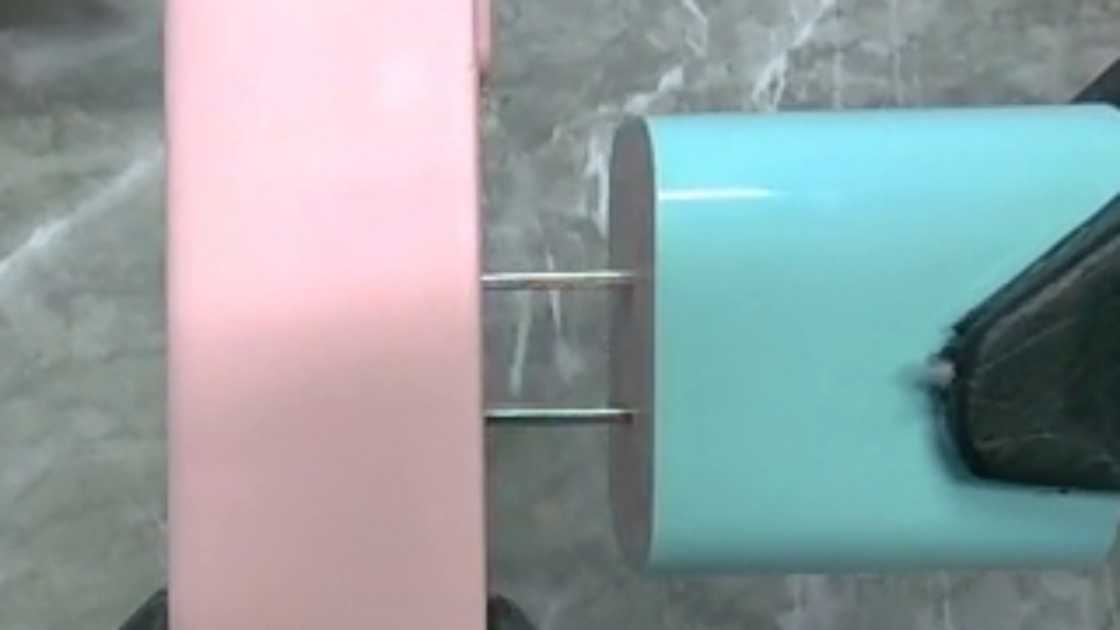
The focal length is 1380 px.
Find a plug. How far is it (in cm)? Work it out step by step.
Pixel: (866, 341)
Edge pixels: (808, 113), (822, 568)
Span in the image = sqrt((822 - 808)**2 + (568 - 113)**2) = 455 px
Physical span ~ 4.0 cm
Distance from the camera = focal length * physical span / span in the image = 1380 * 4.0 / 455 = 12.1 cm
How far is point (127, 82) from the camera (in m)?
0.236
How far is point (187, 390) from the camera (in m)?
0.114
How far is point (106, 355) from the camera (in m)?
0.214
